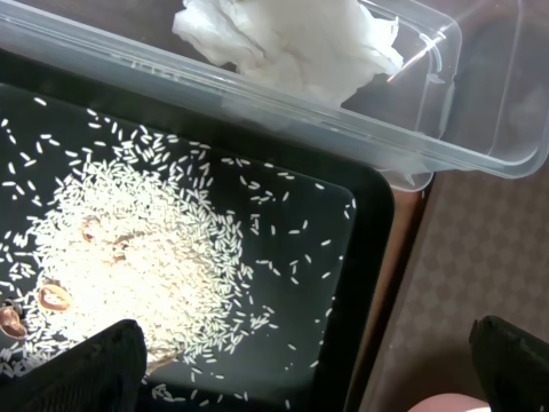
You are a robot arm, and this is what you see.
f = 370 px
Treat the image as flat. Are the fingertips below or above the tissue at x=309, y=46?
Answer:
Below.
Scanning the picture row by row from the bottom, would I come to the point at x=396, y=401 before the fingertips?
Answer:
Yes.
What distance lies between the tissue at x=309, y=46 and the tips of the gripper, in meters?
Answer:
Roughly 0.194 m.
